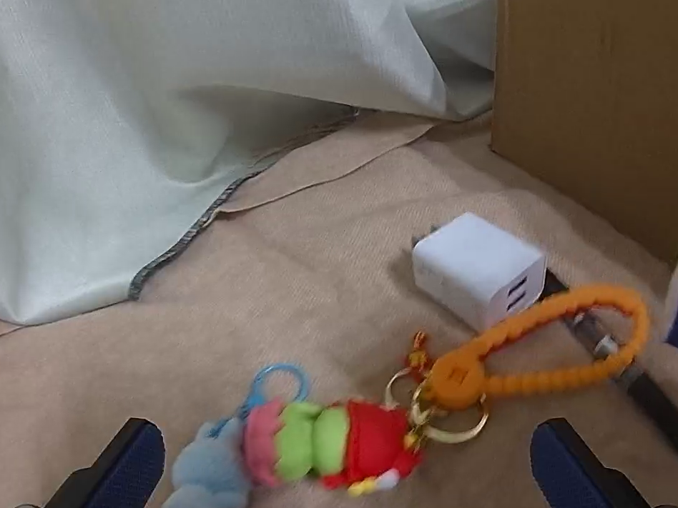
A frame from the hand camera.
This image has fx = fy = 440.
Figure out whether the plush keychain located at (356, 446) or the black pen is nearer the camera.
plush keychain
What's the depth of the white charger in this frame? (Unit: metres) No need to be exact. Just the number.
0.17
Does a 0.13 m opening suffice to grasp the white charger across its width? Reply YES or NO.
YES
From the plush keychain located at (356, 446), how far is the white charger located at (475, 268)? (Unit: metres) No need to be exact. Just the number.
0.08
